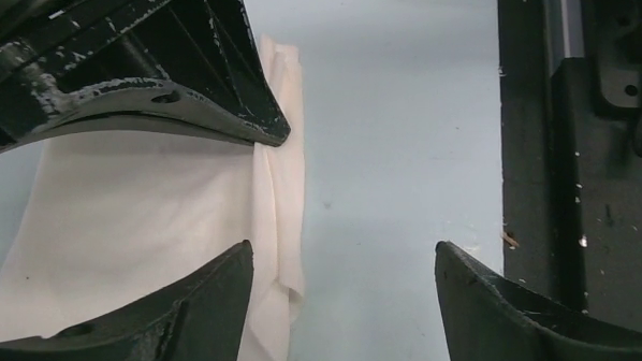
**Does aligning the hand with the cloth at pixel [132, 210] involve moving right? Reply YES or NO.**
NO.

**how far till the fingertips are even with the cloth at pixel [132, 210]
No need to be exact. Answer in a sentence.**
The remaining forward travel before the fingers are even with the cloth at pixel [132, 210] is 0.05 meters.

